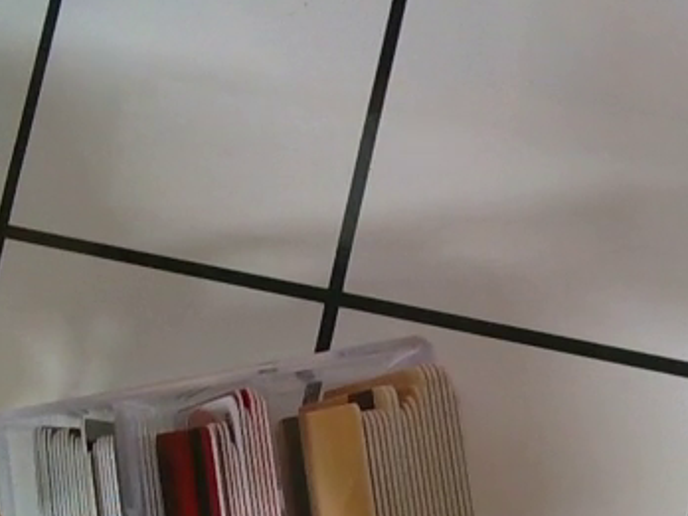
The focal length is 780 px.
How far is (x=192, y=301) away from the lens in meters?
0.216

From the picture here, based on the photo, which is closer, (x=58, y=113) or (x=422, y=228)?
(x=422, y=228)

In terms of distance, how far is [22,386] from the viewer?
0.225 metres

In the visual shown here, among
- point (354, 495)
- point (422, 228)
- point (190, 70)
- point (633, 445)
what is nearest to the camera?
point (354, 495)

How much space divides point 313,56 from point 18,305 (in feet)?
0.351

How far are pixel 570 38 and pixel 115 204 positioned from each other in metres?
0.130

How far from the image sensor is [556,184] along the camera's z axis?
0.640 ft

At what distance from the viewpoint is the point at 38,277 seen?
0.229 meters

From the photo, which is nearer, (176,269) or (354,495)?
(354,495)

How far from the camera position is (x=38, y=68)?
0.240 m

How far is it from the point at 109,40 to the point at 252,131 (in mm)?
51

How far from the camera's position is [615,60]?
0.196 m

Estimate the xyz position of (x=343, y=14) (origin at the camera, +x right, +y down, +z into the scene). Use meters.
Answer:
(0.000, -0.065, 0.218)

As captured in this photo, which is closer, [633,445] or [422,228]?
[633,445]

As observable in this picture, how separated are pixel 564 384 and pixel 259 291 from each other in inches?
3.27

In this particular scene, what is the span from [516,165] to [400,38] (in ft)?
0.153

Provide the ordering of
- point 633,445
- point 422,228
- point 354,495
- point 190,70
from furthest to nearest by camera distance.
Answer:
point 190,70, point 422,228, point 633,445, point 354,495

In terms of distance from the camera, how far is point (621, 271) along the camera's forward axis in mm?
187

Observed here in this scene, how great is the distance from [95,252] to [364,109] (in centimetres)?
8.4

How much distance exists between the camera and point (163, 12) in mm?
232

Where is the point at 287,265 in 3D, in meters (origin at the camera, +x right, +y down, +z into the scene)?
(-0.014, 0.002, 0.210)

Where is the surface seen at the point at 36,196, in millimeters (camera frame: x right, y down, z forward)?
(-85, -16, 233)

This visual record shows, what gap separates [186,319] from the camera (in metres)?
0.215
